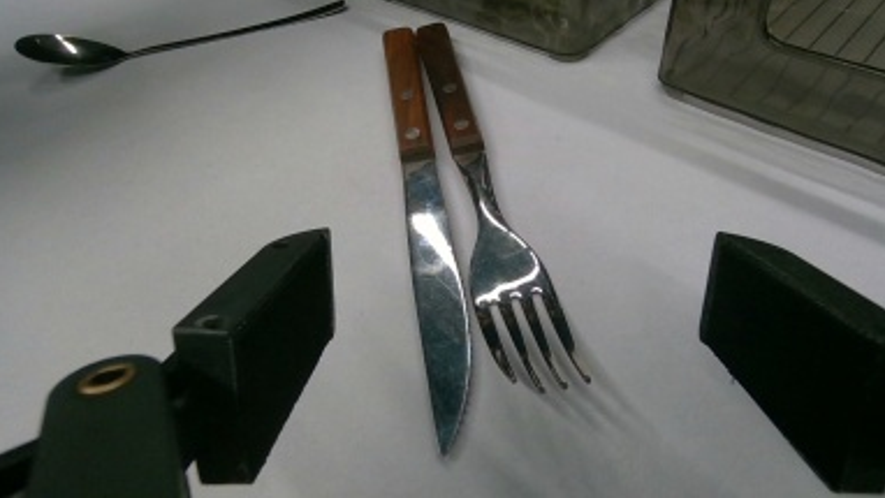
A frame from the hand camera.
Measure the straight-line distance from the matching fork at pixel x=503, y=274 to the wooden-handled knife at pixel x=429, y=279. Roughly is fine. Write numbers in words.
two centimetres
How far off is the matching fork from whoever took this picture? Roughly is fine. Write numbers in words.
fifteen centimetres
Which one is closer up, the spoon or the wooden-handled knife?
the wooden-handled knife
